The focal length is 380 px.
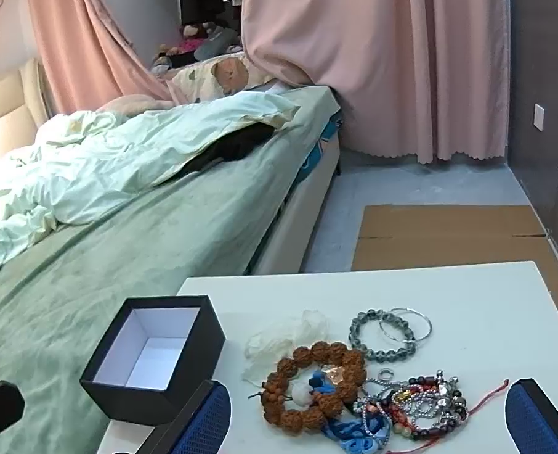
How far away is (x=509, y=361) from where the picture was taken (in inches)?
10.44

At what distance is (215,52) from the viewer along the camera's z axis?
2.263 metres

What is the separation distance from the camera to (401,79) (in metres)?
1.515

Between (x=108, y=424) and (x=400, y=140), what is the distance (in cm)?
165.0

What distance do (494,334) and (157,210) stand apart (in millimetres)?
644

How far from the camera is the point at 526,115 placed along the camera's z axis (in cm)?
123.0

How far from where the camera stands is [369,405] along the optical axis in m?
0.256

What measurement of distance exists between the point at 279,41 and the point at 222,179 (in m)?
1.000

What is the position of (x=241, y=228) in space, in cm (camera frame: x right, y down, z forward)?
(-6.9, 0.2, 69.3)

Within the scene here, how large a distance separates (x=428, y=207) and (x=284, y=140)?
0.687 m

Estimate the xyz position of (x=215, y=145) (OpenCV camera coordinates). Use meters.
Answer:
(-0.155, -0.194, 0.886)

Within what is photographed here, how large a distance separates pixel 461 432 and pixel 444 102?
154.1 cm

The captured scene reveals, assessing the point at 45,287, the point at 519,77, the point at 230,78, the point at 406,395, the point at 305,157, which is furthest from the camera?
the point at 230,78

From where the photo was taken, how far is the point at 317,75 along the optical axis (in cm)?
159.7

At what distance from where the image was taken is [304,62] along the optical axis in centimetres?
154.6

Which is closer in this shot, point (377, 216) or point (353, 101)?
point (377, 216)

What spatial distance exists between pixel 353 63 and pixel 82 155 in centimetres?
112.7

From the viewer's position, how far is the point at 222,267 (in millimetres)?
613

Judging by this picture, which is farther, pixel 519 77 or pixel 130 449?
pixel 519 77

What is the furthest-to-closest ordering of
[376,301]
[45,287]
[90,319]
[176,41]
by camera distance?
[176,41] → [45,287] → [90,319] → [376,301]

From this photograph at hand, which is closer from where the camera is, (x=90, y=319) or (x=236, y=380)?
(x=236, y=380)

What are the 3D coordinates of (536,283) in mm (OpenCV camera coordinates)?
(269, 54, 330)

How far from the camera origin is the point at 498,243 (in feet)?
3.571
